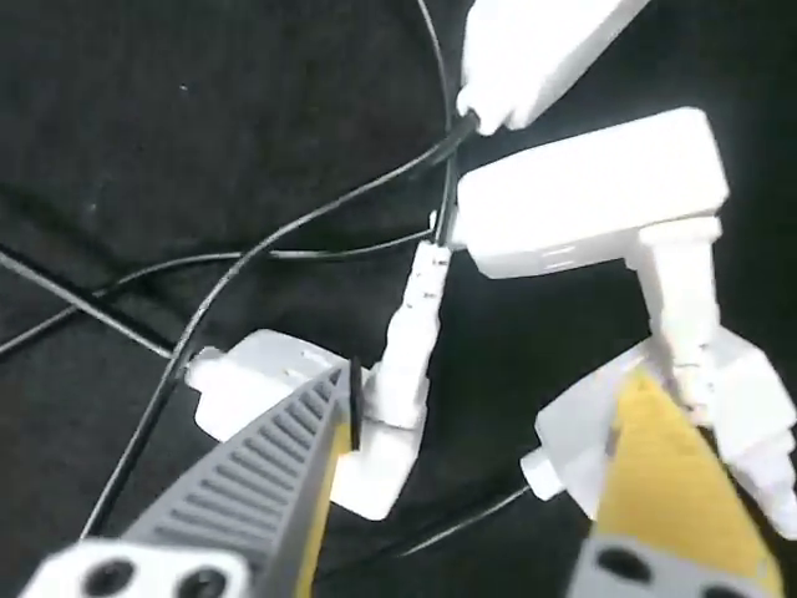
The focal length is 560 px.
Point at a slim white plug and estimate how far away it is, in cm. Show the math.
Pixel: (411, 338)
Edges: (391, 425), (431, 243)
Size in pixels = √((431 - 391)² + (425 - 243)²) = 186 px
Actual size ≈ 3.9 cm
Depth = focal length × actual size / size in pixels = 560 × 3.9 / 186 = 11.7 cm
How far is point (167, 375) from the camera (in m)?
0.139
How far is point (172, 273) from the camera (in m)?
0.145
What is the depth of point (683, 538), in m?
0.080
